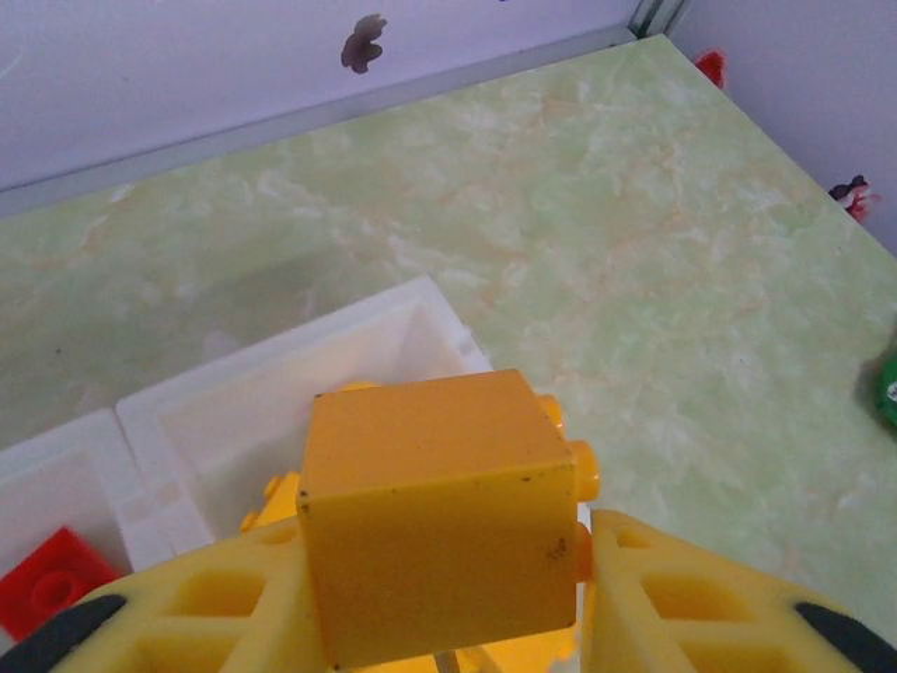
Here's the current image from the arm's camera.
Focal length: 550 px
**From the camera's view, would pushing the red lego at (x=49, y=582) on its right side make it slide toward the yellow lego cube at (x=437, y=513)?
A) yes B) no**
B

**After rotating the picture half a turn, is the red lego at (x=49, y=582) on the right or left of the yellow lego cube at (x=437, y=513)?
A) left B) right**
B

